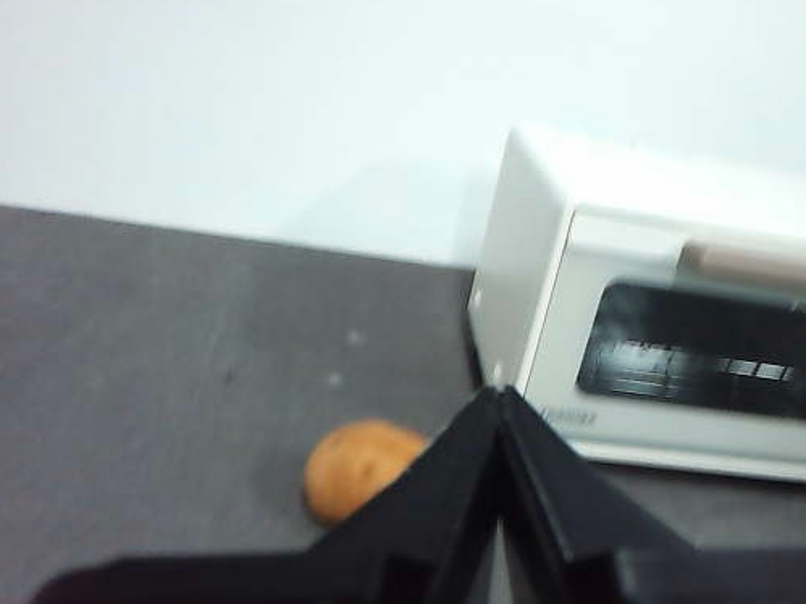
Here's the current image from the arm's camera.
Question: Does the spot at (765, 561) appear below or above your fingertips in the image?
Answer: below

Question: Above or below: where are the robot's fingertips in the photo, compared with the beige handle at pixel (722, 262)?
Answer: below

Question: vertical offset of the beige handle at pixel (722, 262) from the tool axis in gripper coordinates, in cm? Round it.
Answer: 8 down

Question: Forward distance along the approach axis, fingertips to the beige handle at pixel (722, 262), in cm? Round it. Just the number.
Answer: 31

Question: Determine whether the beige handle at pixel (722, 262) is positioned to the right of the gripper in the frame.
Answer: yes

